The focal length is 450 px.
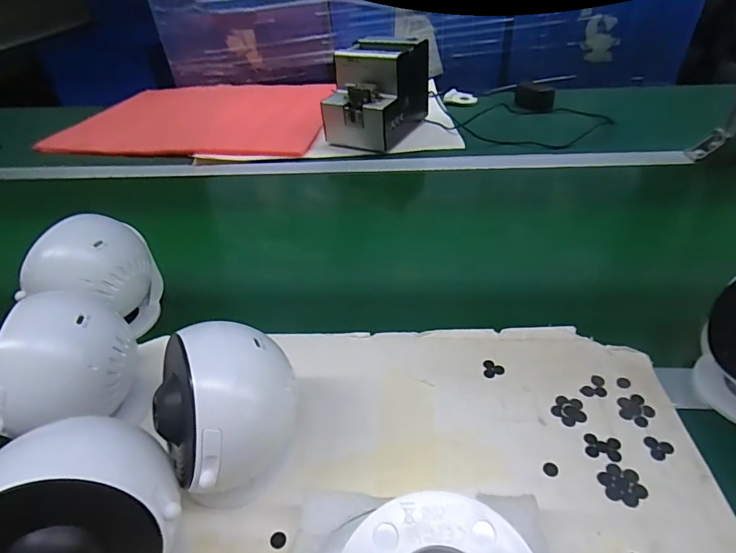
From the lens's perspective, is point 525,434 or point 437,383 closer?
point 525,434

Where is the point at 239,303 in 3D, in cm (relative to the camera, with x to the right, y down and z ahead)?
(-40.4, 8.6, 141.9)

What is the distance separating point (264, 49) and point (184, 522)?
3.443 feet

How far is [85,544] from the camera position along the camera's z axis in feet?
0.76

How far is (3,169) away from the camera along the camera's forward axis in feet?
2.90

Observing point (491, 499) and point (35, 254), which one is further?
point (35, 254)

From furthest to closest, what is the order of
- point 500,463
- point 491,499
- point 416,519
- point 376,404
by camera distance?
point 376,404, point 500,463, point 491,499, point 416,519

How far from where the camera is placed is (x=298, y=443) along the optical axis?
351 mm

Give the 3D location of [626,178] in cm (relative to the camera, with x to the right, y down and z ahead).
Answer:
(59.6, -22.6, 103.8)

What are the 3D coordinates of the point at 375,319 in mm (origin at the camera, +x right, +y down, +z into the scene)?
(24, 136, 1425)

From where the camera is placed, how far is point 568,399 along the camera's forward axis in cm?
37.5

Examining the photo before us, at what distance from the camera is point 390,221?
4.350ft

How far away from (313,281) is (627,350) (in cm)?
104.6

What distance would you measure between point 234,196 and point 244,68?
0.35m

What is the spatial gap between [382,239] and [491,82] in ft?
1.68

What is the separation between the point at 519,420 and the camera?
1.191ft

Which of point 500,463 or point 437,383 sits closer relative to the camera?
point 500,463

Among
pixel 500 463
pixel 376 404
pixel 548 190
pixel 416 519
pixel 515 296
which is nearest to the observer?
pixel 416 519

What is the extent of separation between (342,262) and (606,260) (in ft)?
2.35

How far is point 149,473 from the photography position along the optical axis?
24.8 cm

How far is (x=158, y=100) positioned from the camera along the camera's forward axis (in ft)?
3.37

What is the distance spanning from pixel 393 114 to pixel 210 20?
57.2 cm

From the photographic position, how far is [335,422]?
36.6 centimetres
